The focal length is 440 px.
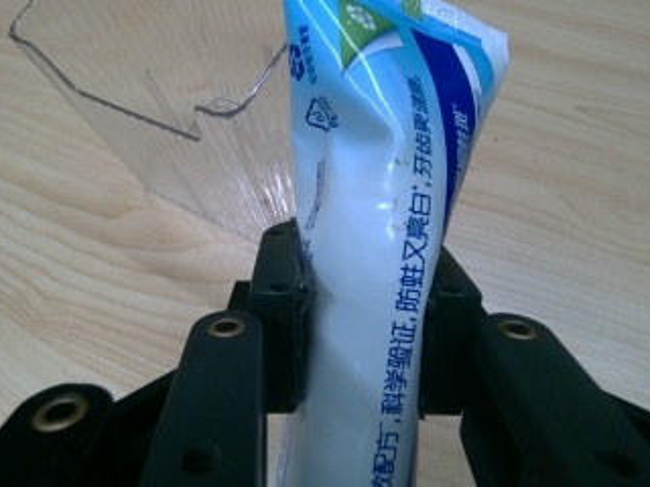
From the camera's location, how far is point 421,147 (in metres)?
0.076

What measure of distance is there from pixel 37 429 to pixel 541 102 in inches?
10.99

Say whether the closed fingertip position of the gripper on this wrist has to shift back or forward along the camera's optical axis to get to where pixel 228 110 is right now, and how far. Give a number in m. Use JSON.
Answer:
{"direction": "forward", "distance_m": 0.020}

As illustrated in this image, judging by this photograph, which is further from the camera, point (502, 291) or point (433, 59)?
point (502, 291)

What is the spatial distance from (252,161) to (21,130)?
220mm

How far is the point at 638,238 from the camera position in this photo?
0.706ft

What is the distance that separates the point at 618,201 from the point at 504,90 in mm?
90

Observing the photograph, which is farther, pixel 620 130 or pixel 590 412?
pixel 620 130

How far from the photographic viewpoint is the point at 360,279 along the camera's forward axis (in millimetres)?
78

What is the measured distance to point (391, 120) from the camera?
0.249 ft

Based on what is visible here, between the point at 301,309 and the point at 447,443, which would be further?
the point at 447,443

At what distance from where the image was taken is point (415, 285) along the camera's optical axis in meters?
0.077

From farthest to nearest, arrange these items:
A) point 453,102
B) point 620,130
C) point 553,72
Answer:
point 553,72
point 620,130
point 453,102

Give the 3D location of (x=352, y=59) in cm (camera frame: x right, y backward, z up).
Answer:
(0.5, -7.8, 3.2)

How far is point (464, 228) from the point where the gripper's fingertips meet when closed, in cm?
13.1

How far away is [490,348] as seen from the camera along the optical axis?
0.230 feet

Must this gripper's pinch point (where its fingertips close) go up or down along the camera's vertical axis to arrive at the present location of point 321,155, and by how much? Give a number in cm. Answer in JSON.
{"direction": "up", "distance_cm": 2.3}

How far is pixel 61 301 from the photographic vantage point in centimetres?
22.5

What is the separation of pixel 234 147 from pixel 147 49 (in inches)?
4.54

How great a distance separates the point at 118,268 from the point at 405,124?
0.661 ft

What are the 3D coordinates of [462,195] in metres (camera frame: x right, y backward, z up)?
(0.071, -0.233, 0.025)

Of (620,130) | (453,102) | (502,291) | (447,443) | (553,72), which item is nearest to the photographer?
(453,102)

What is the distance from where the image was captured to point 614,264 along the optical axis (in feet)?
0.689

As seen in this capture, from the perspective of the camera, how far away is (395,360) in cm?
7.8

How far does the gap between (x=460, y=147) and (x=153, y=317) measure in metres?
0.185

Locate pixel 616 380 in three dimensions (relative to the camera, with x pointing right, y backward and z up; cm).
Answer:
(12.2, -18.8, -5.7)

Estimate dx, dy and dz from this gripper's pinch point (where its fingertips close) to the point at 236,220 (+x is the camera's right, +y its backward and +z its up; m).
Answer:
(-0.049, -0.104, 0.018)
